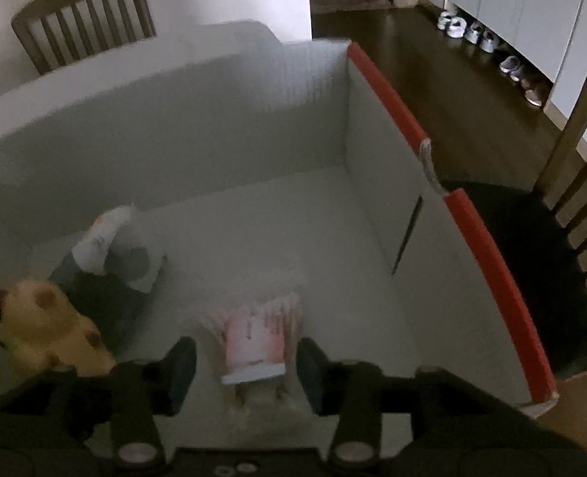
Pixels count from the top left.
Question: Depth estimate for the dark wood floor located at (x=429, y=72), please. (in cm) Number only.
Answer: 168

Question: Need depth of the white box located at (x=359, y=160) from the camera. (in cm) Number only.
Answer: 24

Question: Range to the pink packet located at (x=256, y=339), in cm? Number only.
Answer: 17

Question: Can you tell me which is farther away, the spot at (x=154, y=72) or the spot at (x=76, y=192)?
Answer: spot at (x=154, y=72)

